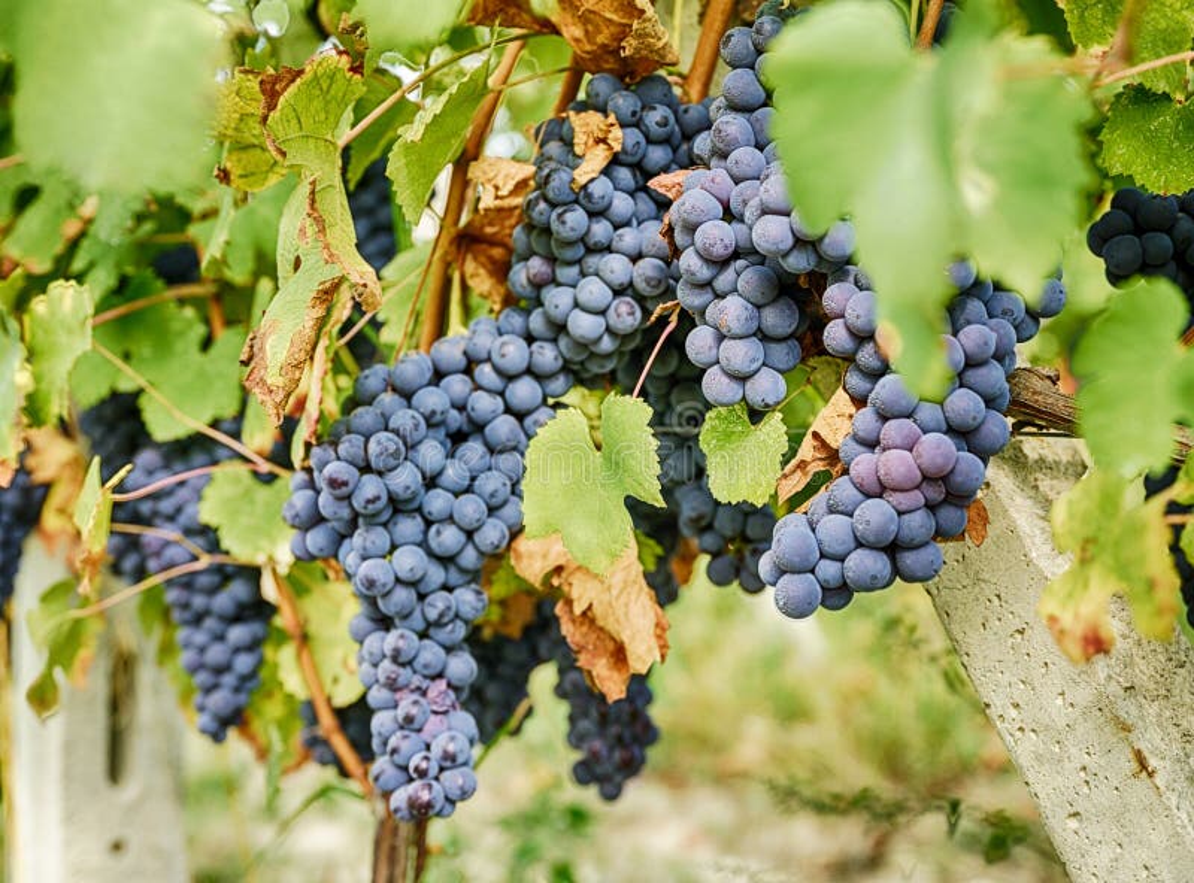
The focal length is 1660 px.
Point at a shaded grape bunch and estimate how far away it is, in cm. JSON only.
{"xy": [426, 536], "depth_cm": 65.0}
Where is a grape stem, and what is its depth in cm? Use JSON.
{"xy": [460, 199], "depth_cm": 68.0}
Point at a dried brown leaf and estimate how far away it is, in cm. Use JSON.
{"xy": [600, 610], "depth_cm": 64.5}
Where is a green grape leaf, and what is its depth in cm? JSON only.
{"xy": [318, 163], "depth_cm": 59.9}
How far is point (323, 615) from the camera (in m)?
0.796
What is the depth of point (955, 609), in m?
0.626
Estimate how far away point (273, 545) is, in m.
0.738
